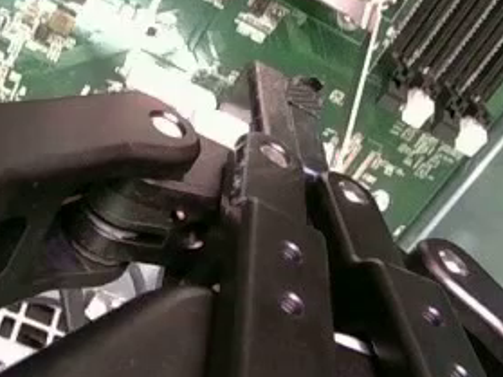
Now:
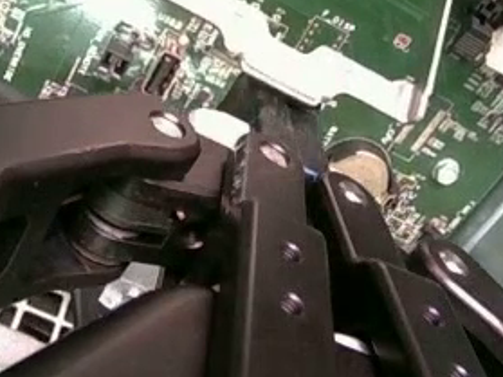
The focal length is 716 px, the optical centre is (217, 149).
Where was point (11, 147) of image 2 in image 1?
on the gripper
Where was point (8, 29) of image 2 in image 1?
[6, 89]
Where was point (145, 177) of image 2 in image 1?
on the gripper
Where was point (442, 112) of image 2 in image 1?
[373, 153]
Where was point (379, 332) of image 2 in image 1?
on the gripper
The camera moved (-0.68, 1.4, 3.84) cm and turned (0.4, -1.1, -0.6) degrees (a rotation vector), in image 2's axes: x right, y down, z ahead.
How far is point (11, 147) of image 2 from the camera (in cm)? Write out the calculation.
Match in image 1: it moves with the camera, so can't triangulate
Depth by eye ≈ 9.0 cm
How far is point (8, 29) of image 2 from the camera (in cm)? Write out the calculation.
Match in image 1: (6, 89)
Lens distortion: small
With the camera's turn undone = (6, 89) rotated by (-0.4, 1.1, 0.6) degrees = (22, 92)
Parallax in y = 92 − 29 = 63 px
Pixels from centre = 92 − 149 = -57 px
Depth = (focal length × move down − pixels from centre × move ahead) ÷ parallax = (716 × 1.4 − (-57) × 3.84) ÷ 63 = (1002.4 − (-218.88)) ÷ 63 = 1221.28 ÷ 63 = 19.4 cm
